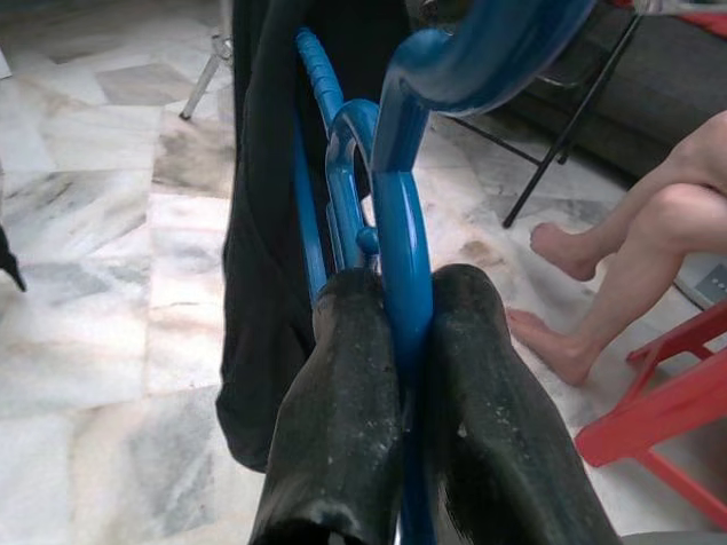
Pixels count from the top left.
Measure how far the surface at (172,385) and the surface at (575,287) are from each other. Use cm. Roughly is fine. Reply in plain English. As the crow flies, the surface at (172,385) to the surface at (575,287) is 95 cm.
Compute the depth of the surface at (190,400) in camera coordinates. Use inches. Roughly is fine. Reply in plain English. Looking through the camera, the surface at (190,400) is about 33 in away.
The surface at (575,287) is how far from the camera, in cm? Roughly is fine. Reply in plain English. The range from the camera to the surface at (575,287) is 115 cm.
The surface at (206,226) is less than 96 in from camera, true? Yes.
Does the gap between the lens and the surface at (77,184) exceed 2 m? No.
